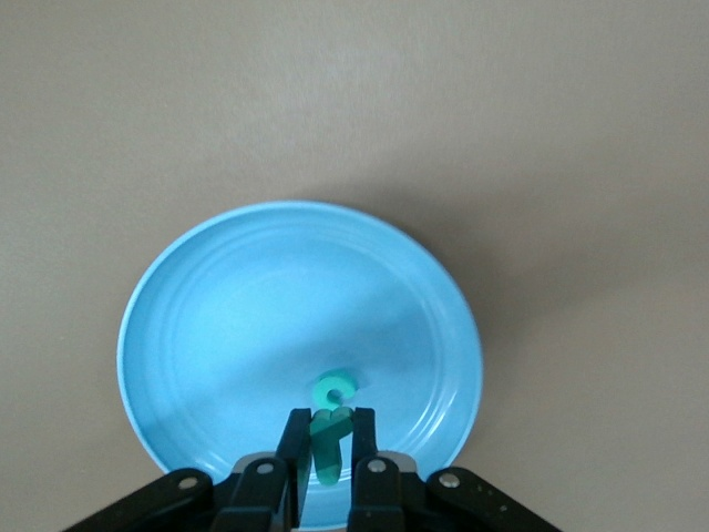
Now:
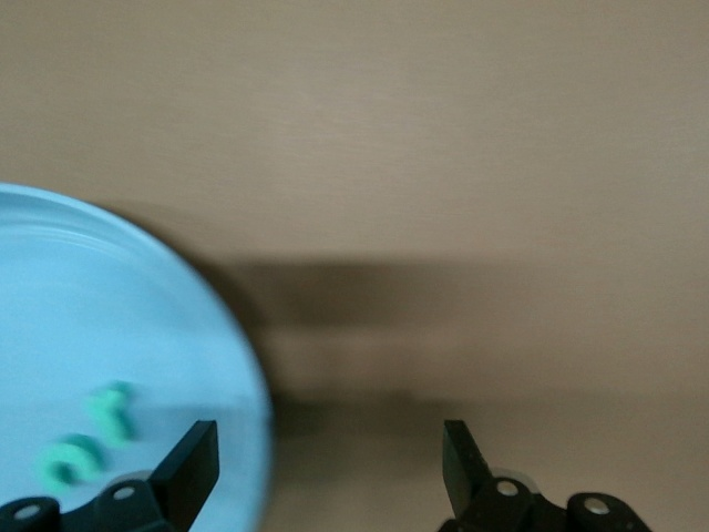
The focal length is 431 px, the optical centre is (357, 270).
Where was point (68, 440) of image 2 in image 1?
[333, 375]
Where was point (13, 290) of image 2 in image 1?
[255, 287]
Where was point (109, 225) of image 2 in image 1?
[311, 209]
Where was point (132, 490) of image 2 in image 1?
on the gripper
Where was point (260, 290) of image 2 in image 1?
[422, 215]
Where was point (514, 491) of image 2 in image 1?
on the gripper
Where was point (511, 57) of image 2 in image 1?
out of view
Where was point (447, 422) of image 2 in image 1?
on the gripper
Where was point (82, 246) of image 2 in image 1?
[289, 236]
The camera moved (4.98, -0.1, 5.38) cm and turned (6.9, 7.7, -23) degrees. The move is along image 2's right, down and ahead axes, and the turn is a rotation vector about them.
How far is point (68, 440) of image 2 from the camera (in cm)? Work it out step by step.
Same point in image 1: (333, 375)
Lens distortion: small
Without the rotation = (333, 375) rotated by (-6.9, -7.7, 23) degrees = (221, 403)
Parallax in x = 221 - 68 = 153 px
Pixels from centre = 221 - 357 = -136 px
Depth = (focal length · move right - pixels from centre · move ahead) / parallax = (431 · 4.98 - (-136) · 5.38) / 153 = (2146.38 - (-731.68)) / 153 = 2878.06 / 153 = 18.8 cm
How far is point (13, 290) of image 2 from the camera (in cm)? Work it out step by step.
Same point in image 1: (255, 287)
Lens distortion: small
Without the rotation = (255, 287) rotated by (-6.9, -7.7, 23) degrees = (183, 285)
Parallax in x = 183 - 13 = 170 px
Pixels from centre = 183 - 357 = -174 px
Depth = (focal length · move right - pixels from centre · move ahead) / parallax = (431 · 4.98 - (-174) · 5.38) / 170 = (2146.38 - (-936.12)) / 170 = 3082.5 / 170 = 18.1 cm
